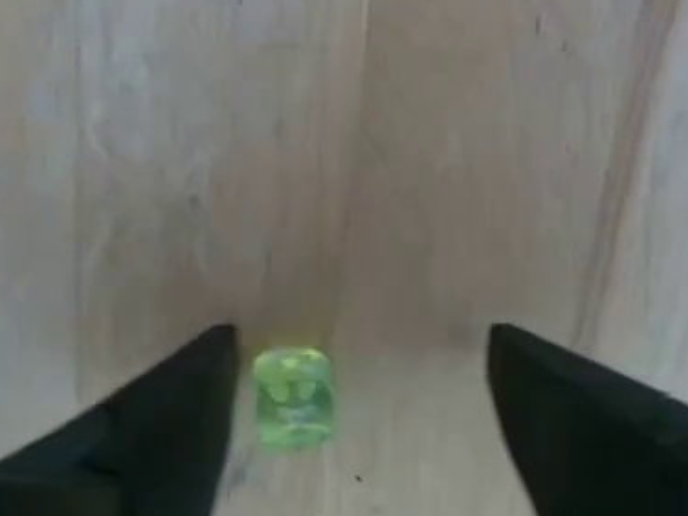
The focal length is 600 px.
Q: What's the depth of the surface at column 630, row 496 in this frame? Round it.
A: 3 in
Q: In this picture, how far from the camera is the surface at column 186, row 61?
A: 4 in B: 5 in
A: A
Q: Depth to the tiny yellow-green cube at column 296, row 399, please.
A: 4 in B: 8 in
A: A
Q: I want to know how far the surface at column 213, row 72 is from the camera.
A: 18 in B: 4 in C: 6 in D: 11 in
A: B
